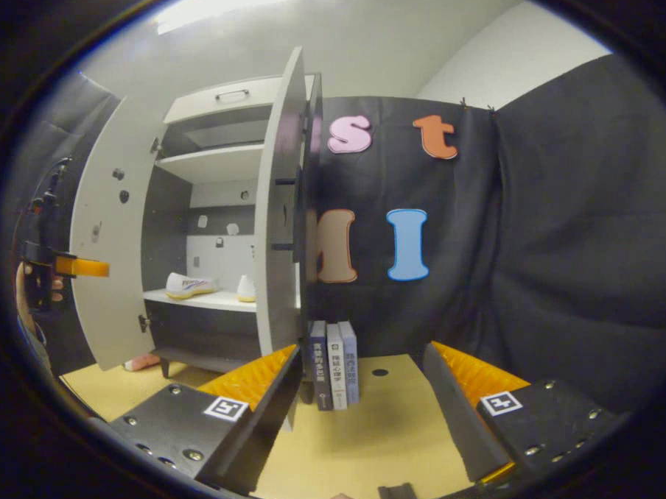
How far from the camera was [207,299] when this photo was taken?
571 mm

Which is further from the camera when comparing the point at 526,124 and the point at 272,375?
the point at 526,124

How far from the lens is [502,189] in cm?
81.3

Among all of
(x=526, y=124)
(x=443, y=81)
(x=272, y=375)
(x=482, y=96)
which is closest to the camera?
(x=272, y=375)

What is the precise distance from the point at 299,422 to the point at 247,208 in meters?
0.803

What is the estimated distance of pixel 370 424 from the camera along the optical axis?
1.479 ft

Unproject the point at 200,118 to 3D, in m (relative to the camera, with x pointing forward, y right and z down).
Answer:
(0.564, -0.450, -0.477)

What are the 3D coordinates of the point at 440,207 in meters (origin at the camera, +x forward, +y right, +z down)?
(0.881, 0.434, -0.195)

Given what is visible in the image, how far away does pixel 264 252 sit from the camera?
0.273 m

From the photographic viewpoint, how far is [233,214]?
2.711 ft

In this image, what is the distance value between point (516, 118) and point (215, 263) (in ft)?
4.847

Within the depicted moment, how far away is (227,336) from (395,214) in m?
0.826

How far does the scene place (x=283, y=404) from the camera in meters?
0.096

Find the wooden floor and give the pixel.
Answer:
(388, 428)

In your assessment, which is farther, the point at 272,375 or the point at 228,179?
the point at 228,179

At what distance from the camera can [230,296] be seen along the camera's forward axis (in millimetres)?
642

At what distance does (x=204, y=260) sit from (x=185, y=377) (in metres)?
0.504

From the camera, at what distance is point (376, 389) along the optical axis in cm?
64.0
